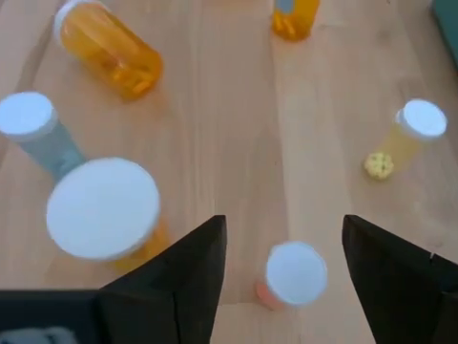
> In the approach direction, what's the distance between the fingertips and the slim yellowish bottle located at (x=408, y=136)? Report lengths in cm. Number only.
7.9
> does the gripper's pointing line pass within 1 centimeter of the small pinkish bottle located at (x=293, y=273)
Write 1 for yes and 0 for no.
0
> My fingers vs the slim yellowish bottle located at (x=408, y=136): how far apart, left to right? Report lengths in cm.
7.9 right
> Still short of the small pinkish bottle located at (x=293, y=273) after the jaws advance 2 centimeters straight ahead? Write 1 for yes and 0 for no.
0
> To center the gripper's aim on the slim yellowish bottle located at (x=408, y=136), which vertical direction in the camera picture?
up
